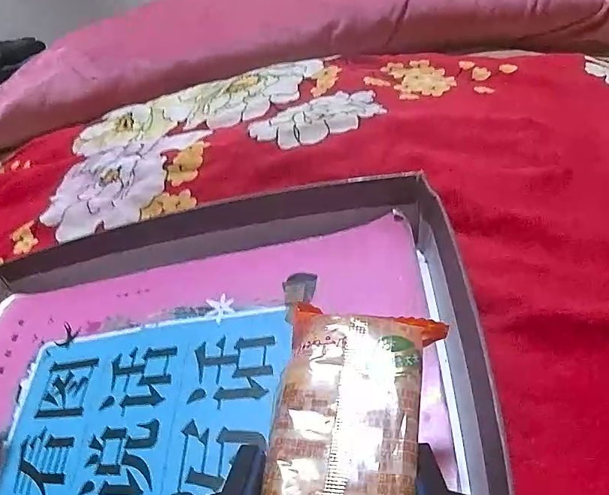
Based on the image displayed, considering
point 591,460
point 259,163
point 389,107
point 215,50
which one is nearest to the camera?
point 591,460

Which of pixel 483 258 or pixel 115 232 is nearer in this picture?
pixel 483 258

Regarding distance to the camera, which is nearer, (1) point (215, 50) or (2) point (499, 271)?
(2) point (499, 271)

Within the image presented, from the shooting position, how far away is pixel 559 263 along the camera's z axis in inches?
7.82

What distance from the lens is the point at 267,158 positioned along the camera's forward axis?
33.1cm

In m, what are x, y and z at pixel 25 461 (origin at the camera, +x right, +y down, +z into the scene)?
(-0.146, 0.100, 0.186)

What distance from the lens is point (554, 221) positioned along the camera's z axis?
22.0cm

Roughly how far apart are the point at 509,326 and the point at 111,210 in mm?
313

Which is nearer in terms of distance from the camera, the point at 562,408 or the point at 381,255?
the point at 562,408

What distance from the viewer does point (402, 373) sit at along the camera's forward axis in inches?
4.43

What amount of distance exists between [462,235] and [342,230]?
6.6 centimetres

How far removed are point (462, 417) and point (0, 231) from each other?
45.3 cm

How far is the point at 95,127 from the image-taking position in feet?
1.746

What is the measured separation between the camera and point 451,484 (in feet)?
0.450

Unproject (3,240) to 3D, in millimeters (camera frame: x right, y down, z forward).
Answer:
(-289, -21, 378)

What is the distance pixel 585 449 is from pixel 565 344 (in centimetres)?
4.8

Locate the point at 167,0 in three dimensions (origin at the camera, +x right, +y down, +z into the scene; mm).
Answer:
(-225, -414, 658)

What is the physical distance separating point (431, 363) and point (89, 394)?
6.65 inches

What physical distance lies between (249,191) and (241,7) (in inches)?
16.32

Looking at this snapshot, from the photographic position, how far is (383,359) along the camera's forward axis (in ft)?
0.378

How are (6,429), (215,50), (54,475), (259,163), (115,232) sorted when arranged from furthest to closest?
(215,50)
(259,163)
(115,232)
(6,429)
(54,475)

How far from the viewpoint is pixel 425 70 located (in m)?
0.427

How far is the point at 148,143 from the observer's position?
410mm
